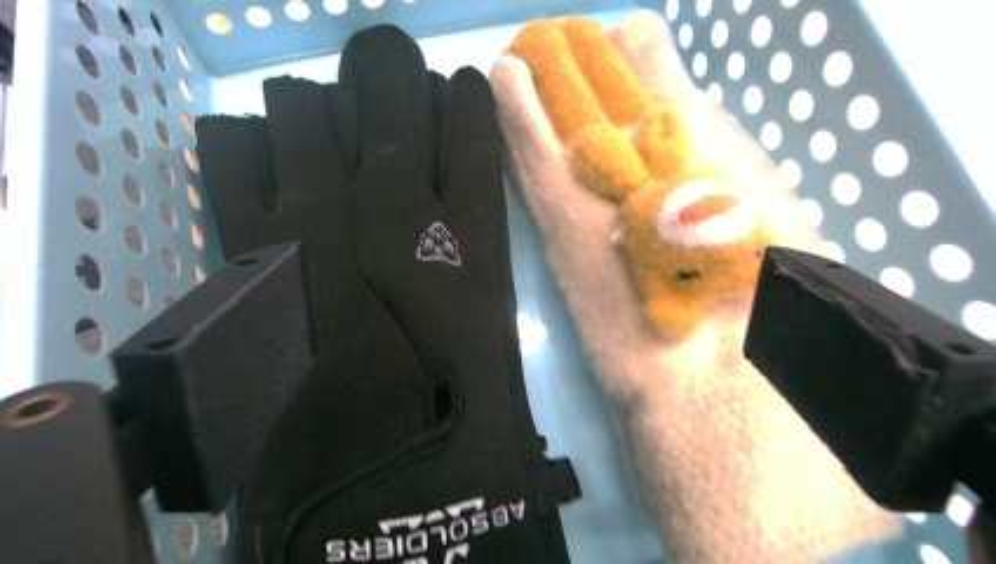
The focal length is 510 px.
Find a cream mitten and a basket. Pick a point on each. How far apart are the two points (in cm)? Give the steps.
Cream mitten: pixel (651, 189), depth ~ 14.1 cm
Basket: pixel (130, 64), depth ~ 15.1 cm
Offset across the image ~ 15.8 cm
Depth offset = 15.1 - 14.1 = 1.0 cm
Straight-line distance = sqrt(offset across the image**2 + depth offset**2) = sqrt(15.8**2 + 1.0**2) = 15.8 cm
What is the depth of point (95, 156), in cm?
12.5
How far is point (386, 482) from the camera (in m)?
0.124
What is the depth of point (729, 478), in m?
0.130
